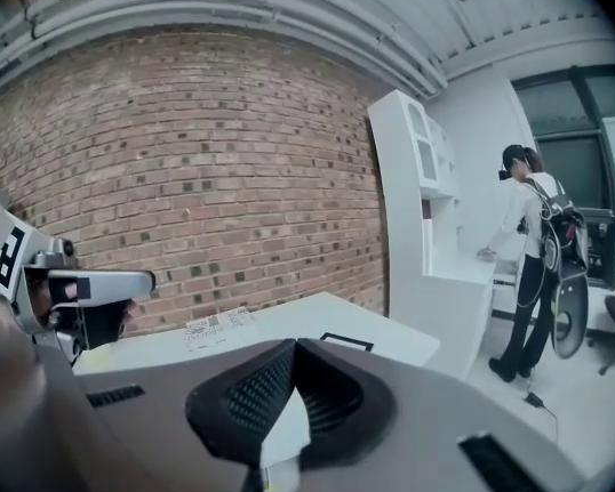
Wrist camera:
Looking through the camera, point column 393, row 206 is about 1066mm away.
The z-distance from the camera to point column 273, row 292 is 806mm.
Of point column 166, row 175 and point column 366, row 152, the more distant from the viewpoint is point column 366, row 152.
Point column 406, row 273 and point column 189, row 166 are 1324mm apart.
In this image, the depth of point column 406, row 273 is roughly 1040mm.
